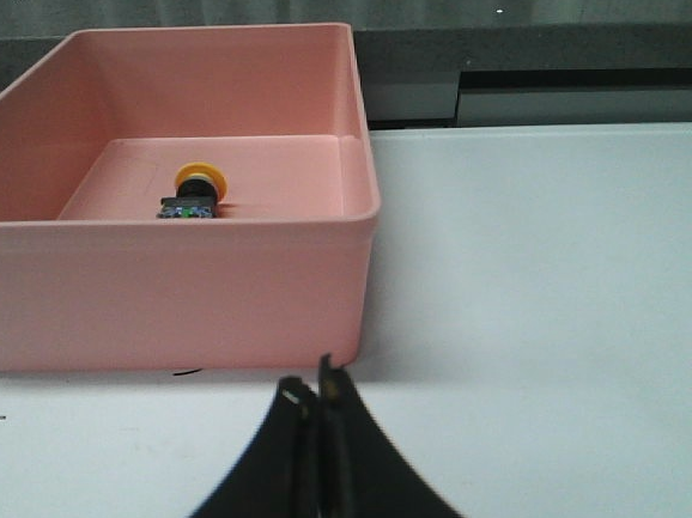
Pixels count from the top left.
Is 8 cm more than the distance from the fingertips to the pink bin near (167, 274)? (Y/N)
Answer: N
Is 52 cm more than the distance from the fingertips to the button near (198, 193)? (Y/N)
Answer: Y
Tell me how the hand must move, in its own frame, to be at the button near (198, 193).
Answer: 8.2 cm to the left; 3.3 cm down; 31.2 cm forward
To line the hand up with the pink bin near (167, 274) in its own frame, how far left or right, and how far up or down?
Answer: 6.9 cm to the left; 3.3 cm down
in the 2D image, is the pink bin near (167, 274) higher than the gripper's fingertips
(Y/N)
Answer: Y
